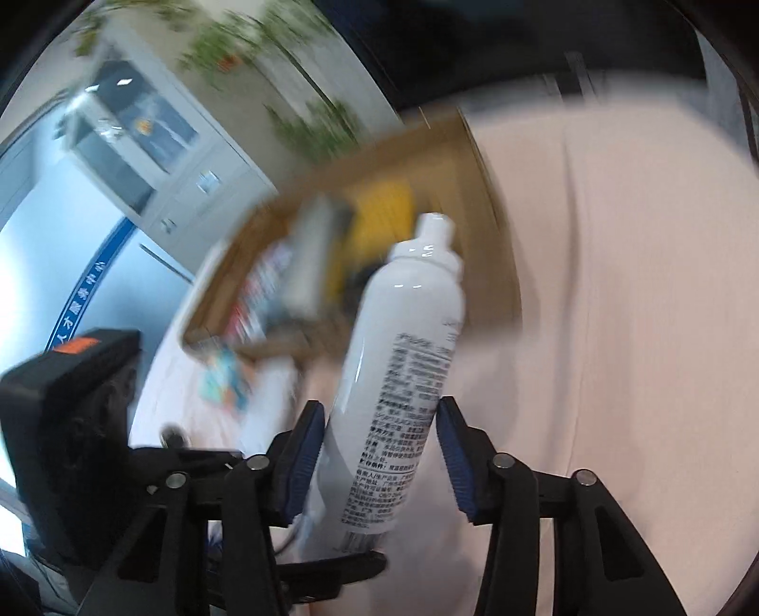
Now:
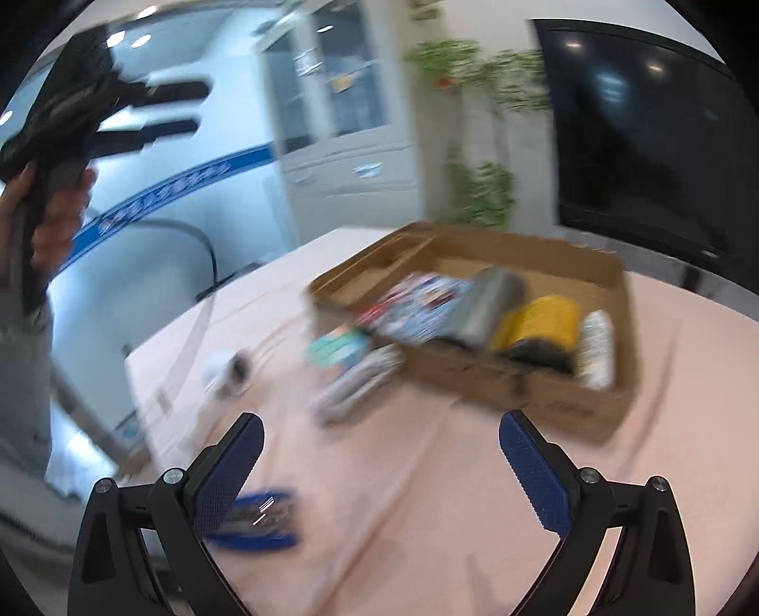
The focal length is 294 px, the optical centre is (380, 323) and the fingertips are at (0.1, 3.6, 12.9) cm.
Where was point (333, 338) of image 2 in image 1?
[213, 371]
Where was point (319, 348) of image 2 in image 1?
[210, 387]
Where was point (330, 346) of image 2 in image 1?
[215, 379]
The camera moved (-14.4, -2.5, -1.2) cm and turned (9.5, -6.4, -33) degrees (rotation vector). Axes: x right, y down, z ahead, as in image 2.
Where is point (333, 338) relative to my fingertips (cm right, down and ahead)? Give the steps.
Same point in image 1: (213, 371)
Lens distortion: too large to triangulate
Depth: about 36.9 cm
Right of the camera = (x - centre x) * depth / focal length = (333 - 380) * 36.9 / 294 = -5.9 cm
Down from the camera = (y - centre y) * depth / focal length = (338 - 323) * 36.9 / 294 = 1.9 cm
Offset = (right, down, depth) - fingertips = (-5.9, 1.9, 36.9) - (0.1, 3.6, 12.9) = (-6.0, -1.7, 24.0) cm
If I closed now, would that point be between the fingertips? no
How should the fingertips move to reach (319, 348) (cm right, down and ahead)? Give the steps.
Same point in image 1: (210, 387)
Lens distortion: too large to triangulate
Depth: about 36.3 cm
Right of the camera: about -7.7 cm
Down from the camera: about 3.2 cm
Offset = (right, down, depth) - fingertips = (-7.7, 3.2, 36.3) - (0.1, 3.6, 12.9) = (-7.8, -0.4, 23.4) cm
If I closed now, would that point be between the fingertips? no
